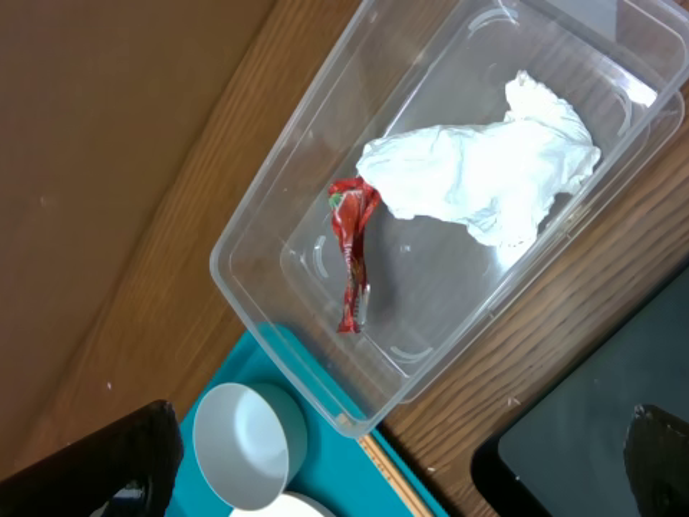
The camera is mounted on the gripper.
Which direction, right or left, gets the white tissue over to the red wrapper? left
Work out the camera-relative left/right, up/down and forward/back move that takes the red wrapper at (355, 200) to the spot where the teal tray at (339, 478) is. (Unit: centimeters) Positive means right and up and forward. [-2.0, -26.1, 4.8]
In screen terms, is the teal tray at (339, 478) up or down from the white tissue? down
